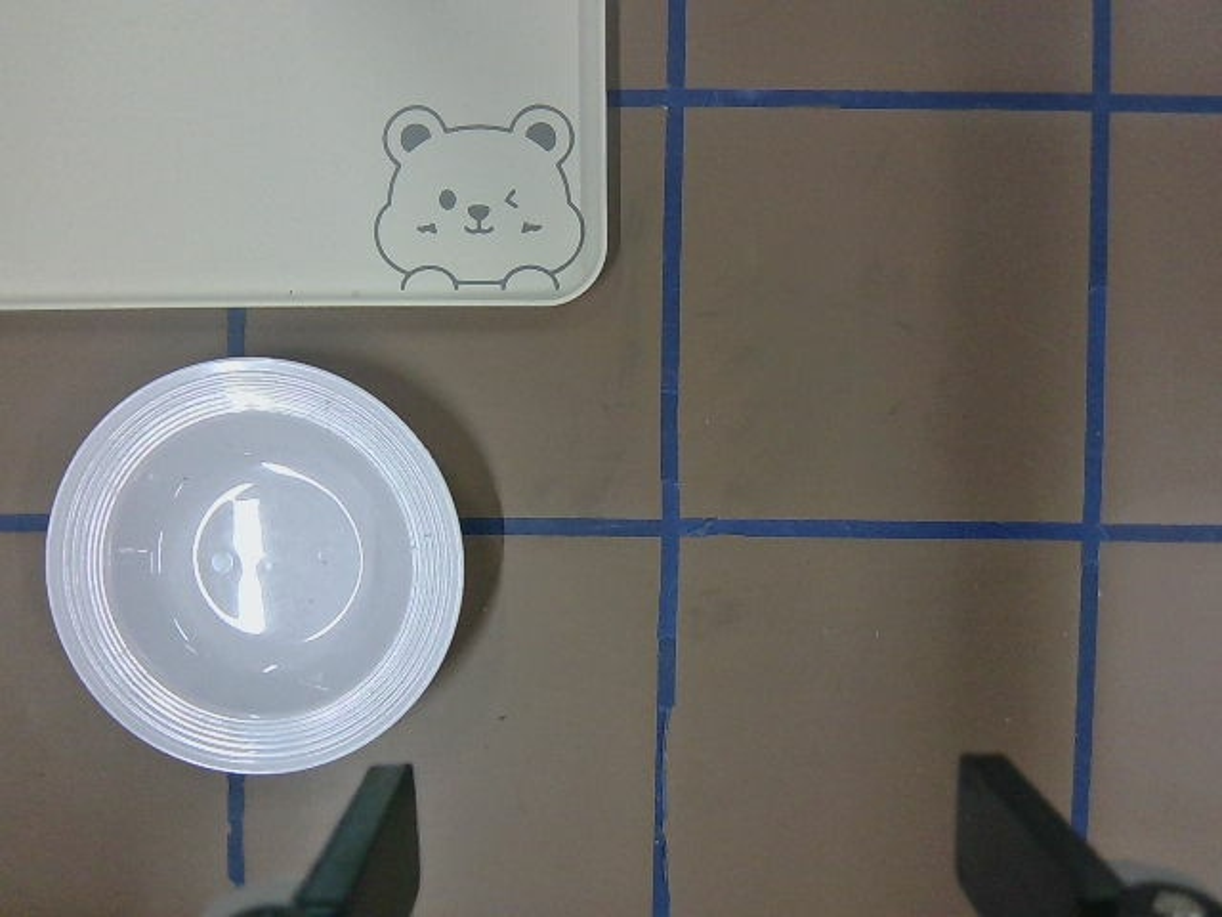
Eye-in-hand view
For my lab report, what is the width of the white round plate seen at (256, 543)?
222 mm.
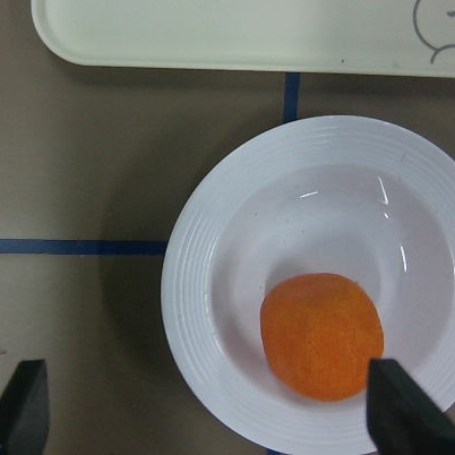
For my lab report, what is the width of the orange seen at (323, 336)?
72 mm.
